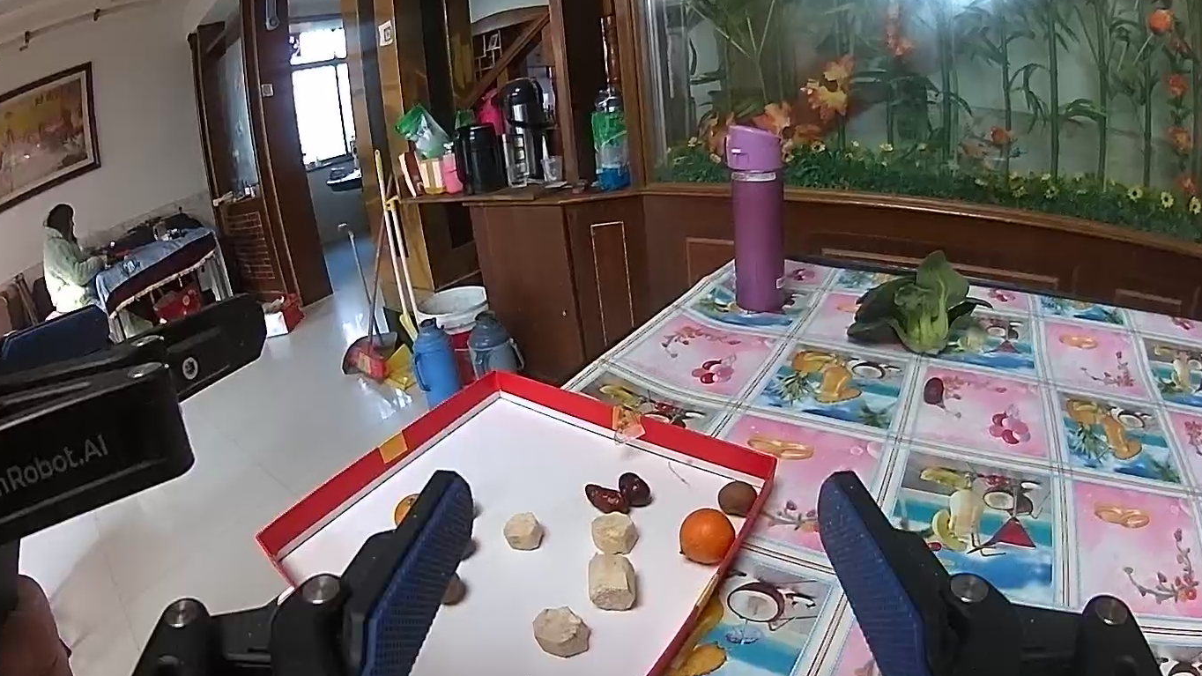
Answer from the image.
### Could you work out the distance between the leafy green vegetable at (917, 310) and the red-rimmed white tray at (526, 445) in cm? Tell me briefly.
Just about 39.3 centimeters.

### Let's figure out how wide the orange at (707, 537) is. Give it in cm. Tell me briefly.
My estimate is 3.2 centimeters.

